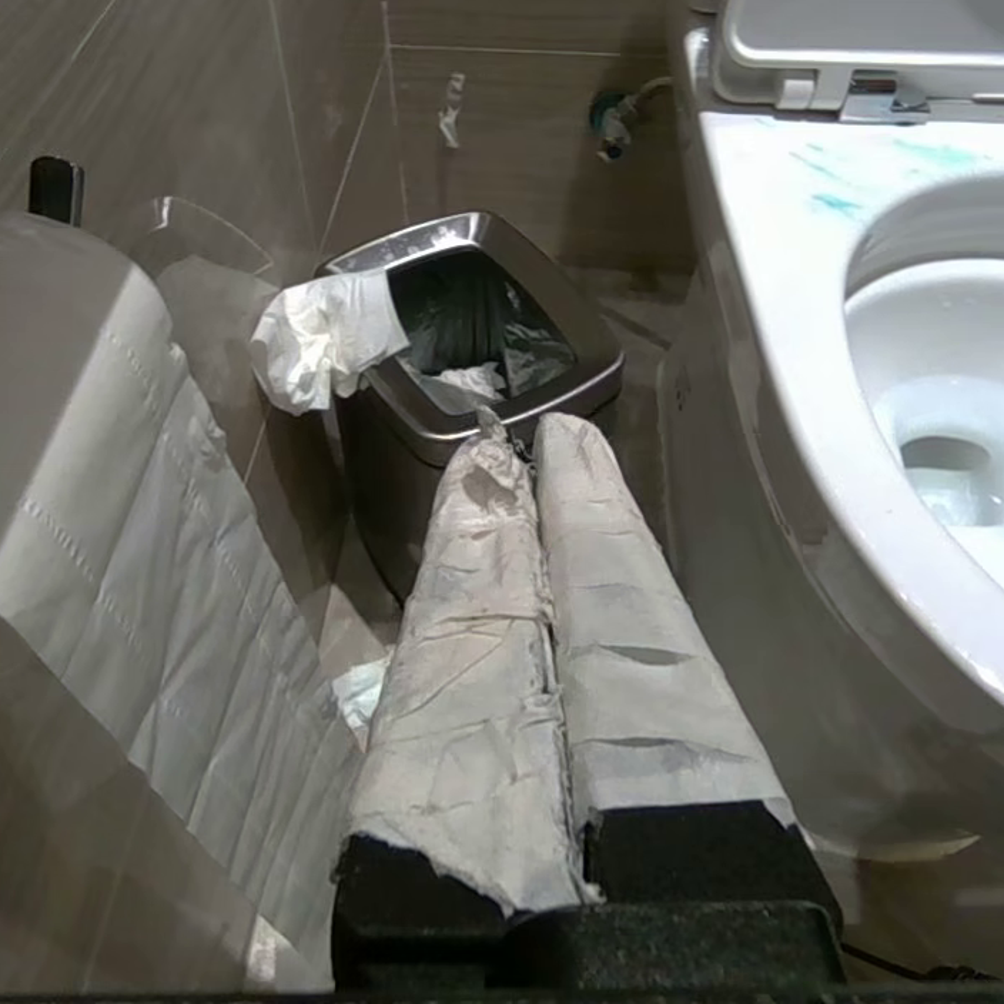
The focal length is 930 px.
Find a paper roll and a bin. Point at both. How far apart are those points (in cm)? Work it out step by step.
Paper roll: pixel (16, 481), depth ≈ 20.3 cm
Bin: pixel (504, 324), depth ≈ 77.4 cm
Offset in the image plane ≈ 20.7 cm
Depth offset = 77.4 − 20.3 = 57.1 cm
Straight-line distance = √(offset in the image plane² + depth offset²) = √(20.7² + 57.1²) = 60.7 cm
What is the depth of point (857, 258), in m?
0.565
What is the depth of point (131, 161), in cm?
43.8
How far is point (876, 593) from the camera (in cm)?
41.1
